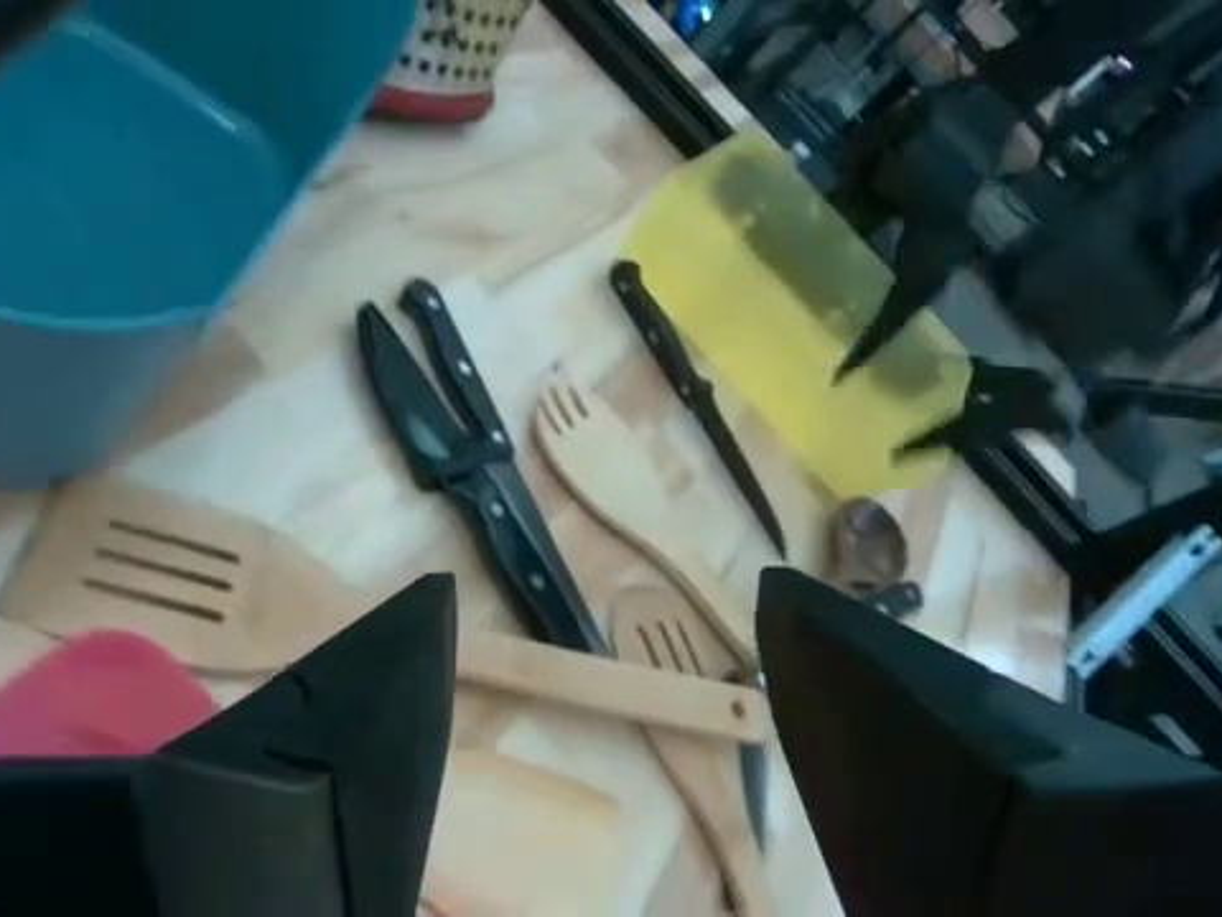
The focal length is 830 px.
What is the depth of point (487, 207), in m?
0.51
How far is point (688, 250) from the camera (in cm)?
53.1
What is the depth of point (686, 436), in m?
0.50
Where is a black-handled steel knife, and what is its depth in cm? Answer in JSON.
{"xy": [693, 390], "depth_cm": 51.8}
